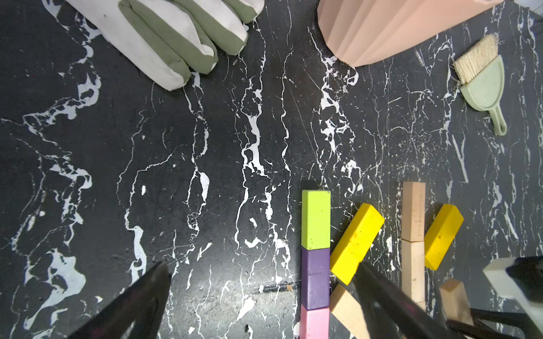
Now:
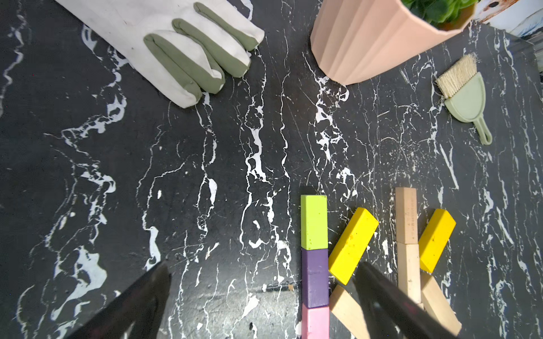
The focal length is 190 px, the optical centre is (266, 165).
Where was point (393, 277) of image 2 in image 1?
[396, 275]
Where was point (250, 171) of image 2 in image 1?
[247, 164]
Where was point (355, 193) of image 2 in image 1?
[360, 188]
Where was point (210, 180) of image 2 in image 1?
[202, 174]
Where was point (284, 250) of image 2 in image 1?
[283, 249]
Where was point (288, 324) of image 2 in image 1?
[285, 325]
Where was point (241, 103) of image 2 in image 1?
[237, 86]
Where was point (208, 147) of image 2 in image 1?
[198, 137]
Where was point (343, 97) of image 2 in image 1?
[351, 81]
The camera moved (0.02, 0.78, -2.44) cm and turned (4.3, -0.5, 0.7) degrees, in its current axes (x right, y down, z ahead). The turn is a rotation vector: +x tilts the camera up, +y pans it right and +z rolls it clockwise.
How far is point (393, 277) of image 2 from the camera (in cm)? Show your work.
In image 1: (396, 275)
Lens distortion: small, but non-square pixels can throw off triangulation
Depth by eye ≈ 27.7 cm
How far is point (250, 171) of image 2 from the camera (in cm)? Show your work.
In image 1: (247, 164)
Lens distortion: small
Corrected for the turn = (247, 164) rotated by (-4.3, 0.5, -0.7) degrees = (249, 178)
Disparity in y = 178 - 171 = 7 px, too small to triangulate
Depth by eye ≈ 23.1 cm
